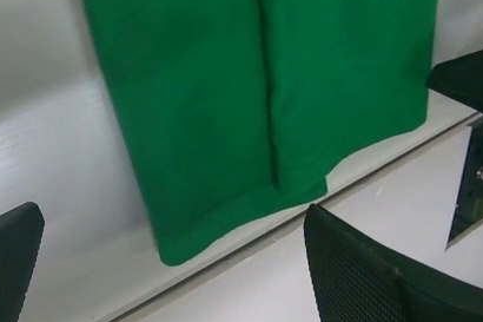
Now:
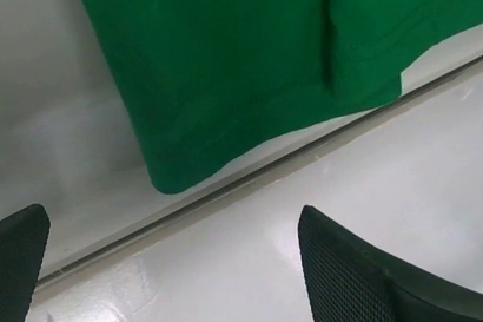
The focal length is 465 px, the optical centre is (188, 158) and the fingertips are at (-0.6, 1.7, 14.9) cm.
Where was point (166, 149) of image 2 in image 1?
[173, 231]
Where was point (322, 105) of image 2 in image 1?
[274, 200]
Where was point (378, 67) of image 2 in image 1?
[309, 173]
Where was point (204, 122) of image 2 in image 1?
[197, 212]
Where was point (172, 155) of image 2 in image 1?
[175, 235]
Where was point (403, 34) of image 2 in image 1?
[322, 151]
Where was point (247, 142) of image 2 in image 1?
[227, 226]
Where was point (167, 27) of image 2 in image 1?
[174, 152]
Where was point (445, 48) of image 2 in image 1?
[358, 159]
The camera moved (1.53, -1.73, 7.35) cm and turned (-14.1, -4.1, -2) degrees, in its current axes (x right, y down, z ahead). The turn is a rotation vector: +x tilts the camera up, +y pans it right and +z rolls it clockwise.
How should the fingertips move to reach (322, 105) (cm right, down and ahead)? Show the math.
Same point in image 1: (274, 200)
Lens distortion: small
Corrected for the turn = (274, 200) rotated by (14.1, 4.1, 2) degrees = (310, 88)
Parallax in y = 88 - 105 = -17 px
Pixels from centre = 88 - 158 = -70 px
Depth = (focal length · move down - pixels from centre · move ahead) / parallax = (465 · (-1.73) - (-70) · 7.35) / (-17) = (-804.45 - (-514.5)) / (-17) = -289.95 / (-17) = 17.1 cm
Right of the camera = (x - centre x) · depth / focal length = (322 - 188) · 17.1 / 465 = 4.9 cm
Down from the camera = (y - centre y) · depth / focal length = (105 - 158) · 17.1 / 465 = -1.9 cm
Offset = (right, down, depth) - fingertips = (4.9, -1.9, 17.1) - (-0.6, 1.7, 14.9) = (5.5, -3.6, 2.2) cm
Between the fingers? no
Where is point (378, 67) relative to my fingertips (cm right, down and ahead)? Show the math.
Same point in image 1: (309, 173)
Lens distortion: small
Corrected for the turn = (309, 173) rotated by (14.1, 4.1, 2) degrees = (350, 61)
Parallax in x = 350 - 378 = -28 px
Pixels from centre = 350 - 188 = 162 px
Depth = (focal length · move right - pixels from centre · move ahead) / parallax = (465 · 1.53 - 162 · 7.35) / (-28) = (711.45 - 1190.7) / (-28) = -479.25 / (-28) = 17.1 cm
Right of the camera = (x - centre x) · depth / focal length = (378 - 188) · 17.1 / 465 = 7.0 cm
Down from the camera = (y - centre y) · depth / focal length = (67 - 158) · 17.1 / 465 = -3.3 cm
Offset = (right, down, depth) - fingertips = (7.0, -3.3, 17.1) - (-0.6, 1.7, 14.9) = (7.6, -5.0, 2.2) cm
Between the fingers? no
